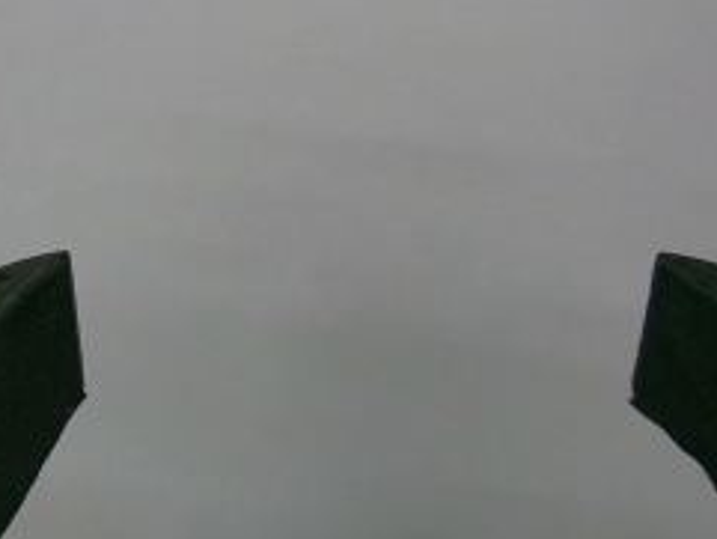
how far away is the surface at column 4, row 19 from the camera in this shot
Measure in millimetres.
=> approximately 222 mm
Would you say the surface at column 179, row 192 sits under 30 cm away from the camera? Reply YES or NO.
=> YES
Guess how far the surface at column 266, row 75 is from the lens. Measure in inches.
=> approximately 8.7 in
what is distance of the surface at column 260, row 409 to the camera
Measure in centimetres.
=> approximately 15.9 cm
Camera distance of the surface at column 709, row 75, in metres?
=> approximately 0.244 m
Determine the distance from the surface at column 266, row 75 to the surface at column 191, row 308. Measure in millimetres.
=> approximately 93 mm
